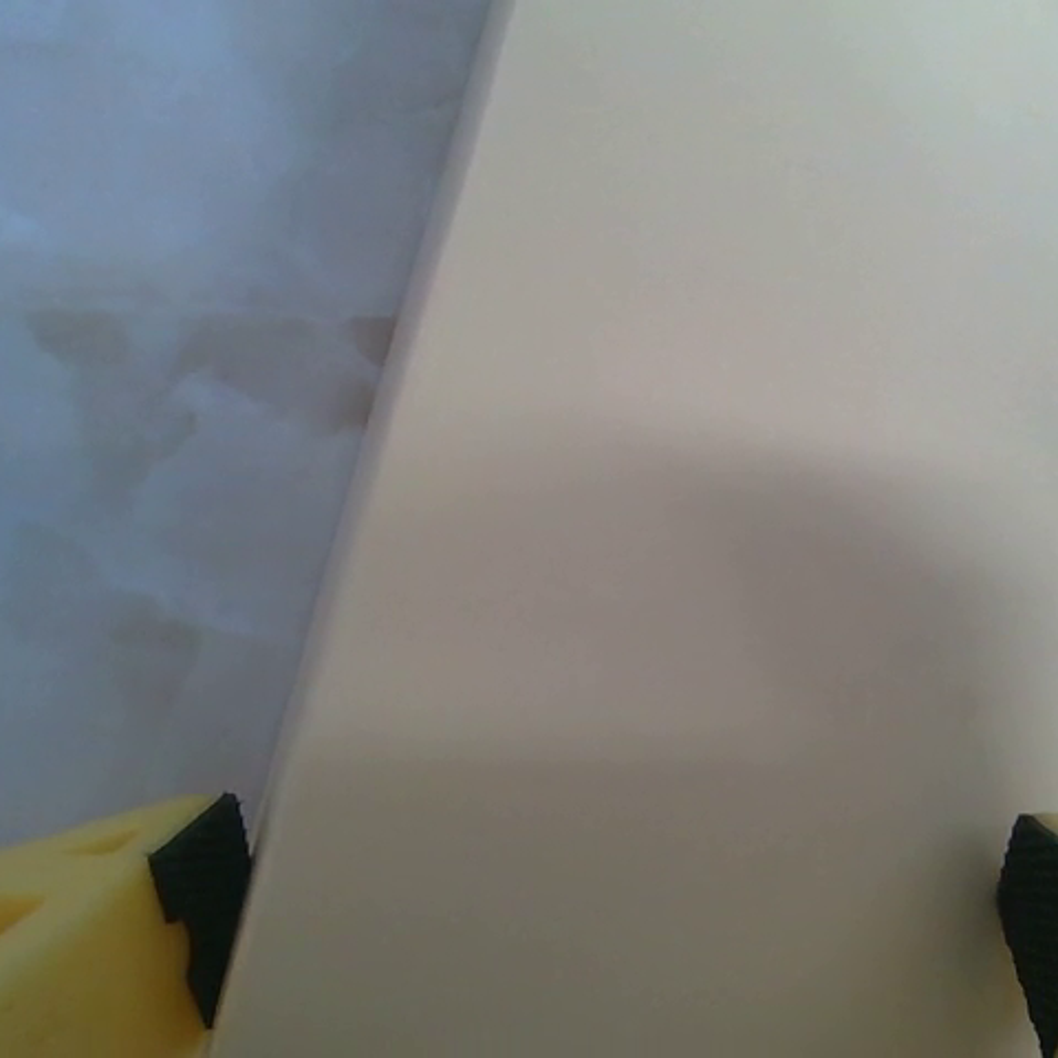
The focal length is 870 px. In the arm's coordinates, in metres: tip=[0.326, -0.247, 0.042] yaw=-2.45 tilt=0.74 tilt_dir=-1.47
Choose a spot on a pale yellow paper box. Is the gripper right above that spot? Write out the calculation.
Pale yellow paper box: at (816, 397)
Going straight down, the gripper lands at: (631, 852)
Error right in the image ≈ 0.021 m
Error up in the image ≈ 0.052 m
Image right, in the arm's axes = (cos(yaw), sin(yaw)) = (cos(-2.45), sin(-2.45)) = (-0.770, -0.638)
Image up, in the arm's axes = (-sin(yaw), cos(yaw)) = (0.638, -0.770)
Move = error right · image right + error up · image up = 0.021 · (-0.770, -0.638) + 0.052 · (0.638, -0.770) = (0.017, -0.053) m
New position = tip + move = (0.326, -0.247) + (0.017, -0.053) = (0.343, -0.300) m
Length of the move = √(0.017² + (-0.053)²) = 0.056 m
Lined up (within 0.02 m)? 0.056 ≥ 0.02, so no
